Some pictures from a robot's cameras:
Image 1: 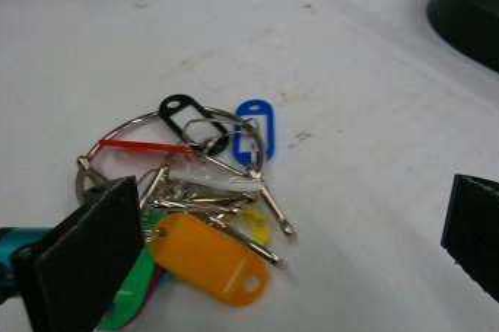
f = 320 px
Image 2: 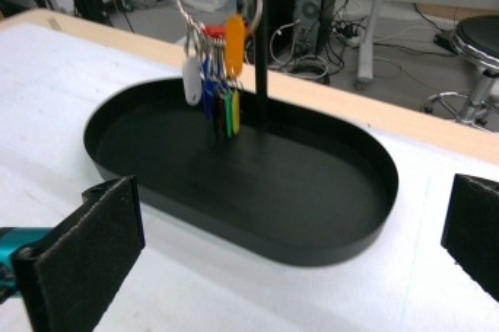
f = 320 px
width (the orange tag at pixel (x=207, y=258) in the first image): 2.2 cm
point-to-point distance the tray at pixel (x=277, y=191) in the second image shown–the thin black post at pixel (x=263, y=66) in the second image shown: 11.5 cm
